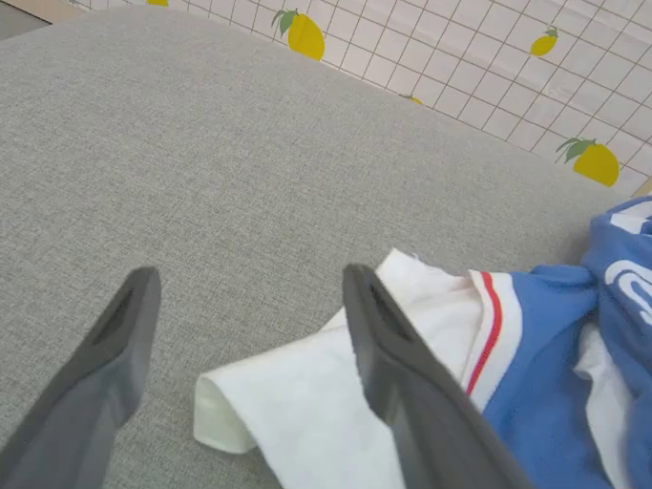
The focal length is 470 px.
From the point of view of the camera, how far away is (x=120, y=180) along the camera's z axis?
23.2 centimetres

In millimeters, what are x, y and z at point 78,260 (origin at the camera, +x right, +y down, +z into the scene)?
(-108, 7, 190)

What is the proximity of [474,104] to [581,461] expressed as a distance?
0.823 metres

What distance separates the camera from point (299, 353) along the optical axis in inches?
6.98

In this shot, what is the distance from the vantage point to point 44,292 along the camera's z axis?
6.86 inches

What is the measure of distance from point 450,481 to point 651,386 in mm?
184

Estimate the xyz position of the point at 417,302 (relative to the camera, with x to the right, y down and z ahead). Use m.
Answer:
(0.040, 0.026, 0.222)

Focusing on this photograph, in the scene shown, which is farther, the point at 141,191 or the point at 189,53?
the point at 189,53

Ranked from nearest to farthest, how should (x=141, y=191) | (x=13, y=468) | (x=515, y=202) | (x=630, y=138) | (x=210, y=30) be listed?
(x=13, y=468), (x=141, y=191), (x=515, y=202), (x=210, y=30), (x=630, y=138)

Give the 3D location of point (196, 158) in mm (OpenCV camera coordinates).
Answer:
(-76, -51, 266)

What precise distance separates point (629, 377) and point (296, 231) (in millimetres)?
157

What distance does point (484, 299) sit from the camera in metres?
0.214

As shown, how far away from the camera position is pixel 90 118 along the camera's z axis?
0.858ft

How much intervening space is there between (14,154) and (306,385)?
193 millimetres

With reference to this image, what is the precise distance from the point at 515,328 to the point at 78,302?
0.589ft

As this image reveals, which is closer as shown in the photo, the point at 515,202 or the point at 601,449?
the point at 601,449

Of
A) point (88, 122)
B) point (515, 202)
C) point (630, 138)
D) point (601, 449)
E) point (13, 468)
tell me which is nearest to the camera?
point (13, 468)

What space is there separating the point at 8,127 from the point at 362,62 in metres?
0.787

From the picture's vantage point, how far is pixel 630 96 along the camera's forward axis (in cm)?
86.6

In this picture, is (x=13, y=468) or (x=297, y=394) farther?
(x=297, y=394)

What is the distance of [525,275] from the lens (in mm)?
241

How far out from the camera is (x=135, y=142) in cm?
25.7

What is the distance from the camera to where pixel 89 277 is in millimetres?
186
